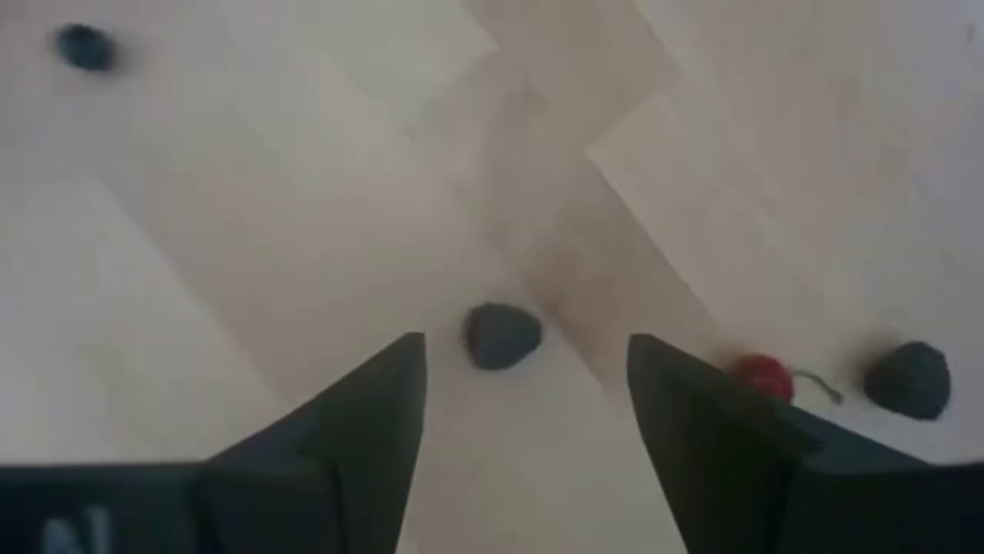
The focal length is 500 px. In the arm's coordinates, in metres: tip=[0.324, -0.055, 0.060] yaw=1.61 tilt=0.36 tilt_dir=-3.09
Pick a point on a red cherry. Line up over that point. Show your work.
Red cherry: pixel (760, 371)
Spot straight below the gripper: (524, 332)
Error right in the image ≈ 0.084 m
Error up in the image ≈ -0.014 m
Image right, in the arm's axes = (cos(yaw), sin(yaw)) = (cos(1.61), sin(1.61)) = (-0.039, 0.999)
Image up, in the arm's axes = (-sin(yaw), cos(yaw)) = (-0.999, -0.039)
Move = error right × image right + error up × image up = 0.084 × (-0.039, 0.999) + (-0.014) × (-0.999, -0.039) = (0.011, 0.084) m
Target = tip + move = (0.324, -0.055) + (0.011, 0.084) = (0.335, 0.029) m
Distance to move = √(0.011² + 0.084²) = 0.085 m
Lined up before moving (within 0.02 m)? 0.085 ≥ 0.02, so no
